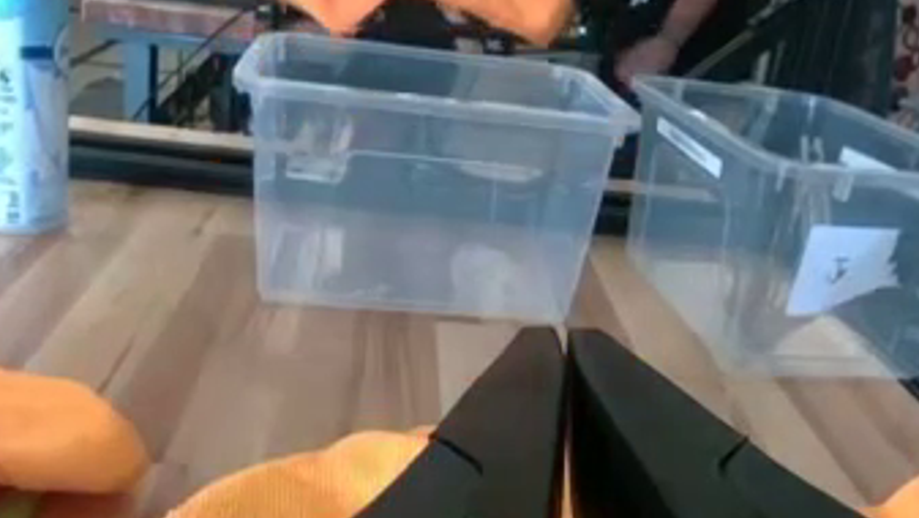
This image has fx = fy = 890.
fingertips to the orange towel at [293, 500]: 24 cm
